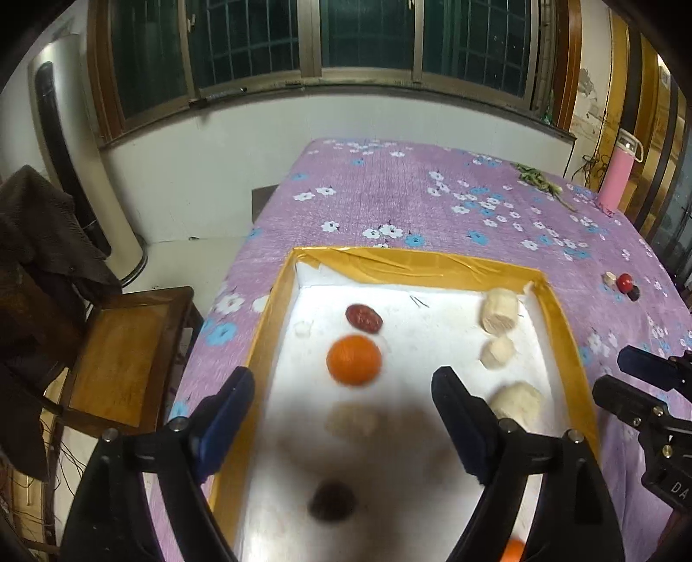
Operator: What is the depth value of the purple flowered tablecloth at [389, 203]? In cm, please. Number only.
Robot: 32.0
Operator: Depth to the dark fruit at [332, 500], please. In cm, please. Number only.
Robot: 10.9
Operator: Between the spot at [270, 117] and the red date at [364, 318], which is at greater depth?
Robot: spot at [270, 117]
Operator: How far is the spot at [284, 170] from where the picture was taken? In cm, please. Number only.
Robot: 117.9
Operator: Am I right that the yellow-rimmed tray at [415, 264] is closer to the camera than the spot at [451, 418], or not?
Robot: No.
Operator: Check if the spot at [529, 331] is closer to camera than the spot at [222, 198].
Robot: Yes.
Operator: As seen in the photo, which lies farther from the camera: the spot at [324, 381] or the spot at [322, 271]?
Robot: spot at [322, 271]
